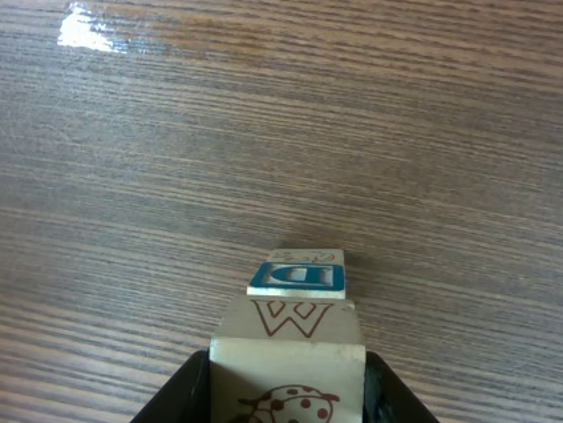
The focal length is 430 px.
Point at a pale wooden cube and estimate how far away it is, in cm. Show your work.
Position in the image: (286, 342)
Edge pixels: (210, 375), (363, 375)
Apparent size = 363 - 210 = 153 px
Actual size ≈ 2.9 cm
Depth = focal length · actual size / apparent size = 430 · 2.9 / 153 = 8.2 cm
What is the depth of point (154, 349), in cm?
20.3
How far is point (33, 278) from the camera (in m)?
0.20
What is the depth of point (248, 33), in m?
0.18
